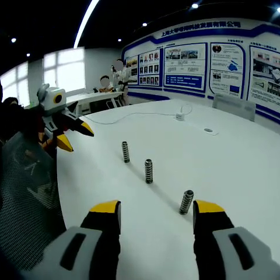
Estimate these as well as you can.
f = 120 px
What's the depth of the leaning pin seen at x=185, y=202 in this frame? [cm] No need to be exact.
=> 17 cm
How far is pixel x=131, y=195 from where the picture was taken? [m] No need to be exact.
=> 0.23 m
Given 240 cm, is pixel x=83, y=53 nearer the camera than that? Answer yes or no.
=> No
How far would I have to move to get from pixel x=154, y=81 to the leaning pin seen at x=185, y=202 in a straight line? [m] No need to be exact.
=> 3.39 m
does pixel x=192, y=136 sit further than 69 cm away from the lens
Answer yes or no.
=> No
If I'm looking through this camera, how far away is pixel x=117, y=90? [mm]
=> 2421 mm
